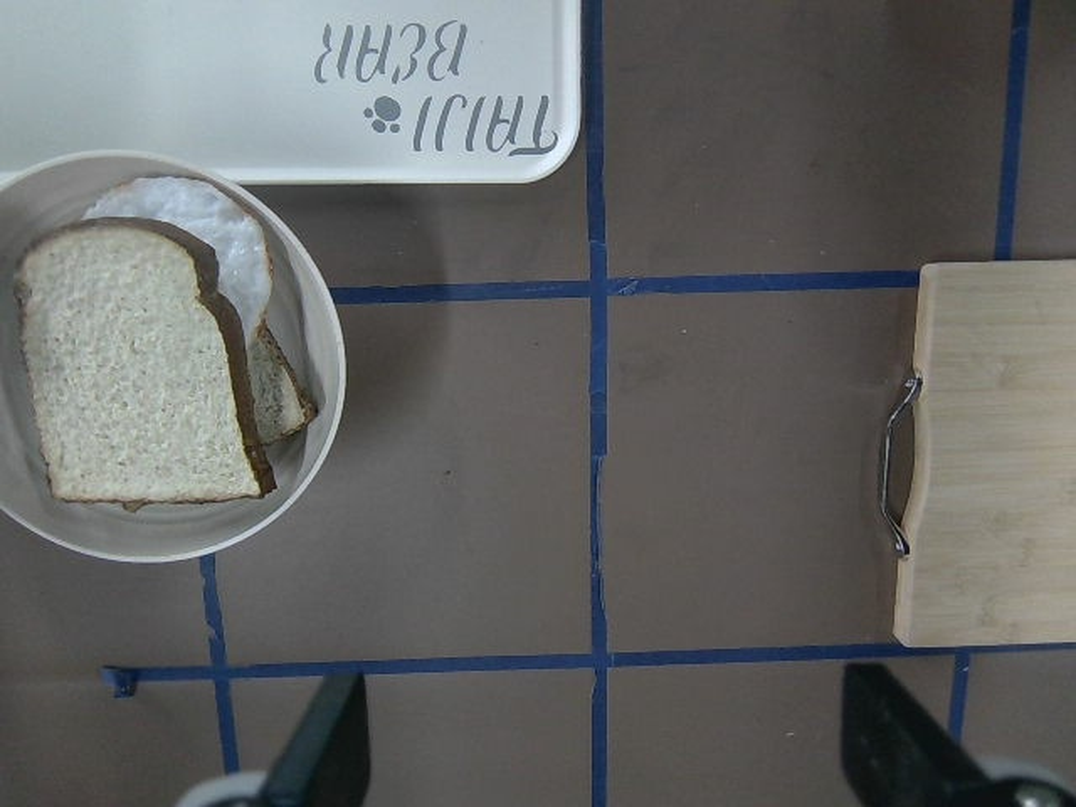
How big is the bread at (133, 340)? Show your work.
Real size ≈ 12.9 cm
Endpoints: (109, 219), (165, 501)
Size in pixels = sqrt((165 - 109)^2 + (501 - 219)^2) = 288 px
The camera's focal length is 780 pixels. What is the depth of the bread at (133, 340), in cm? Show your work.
Depth = focal length * real size / size in pixels = 780 * 12.9 / 288 = 34.9 cm
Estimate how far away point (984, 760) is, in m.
0.522
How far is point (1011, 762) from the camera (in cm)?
52.3
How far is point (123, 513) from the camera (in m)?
0.402
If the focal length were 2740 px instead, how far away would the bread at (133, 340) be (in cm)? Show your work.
Depth = focal length * real size / size in pixels = 2740 * 12.9 / 288 = 122.7 cm
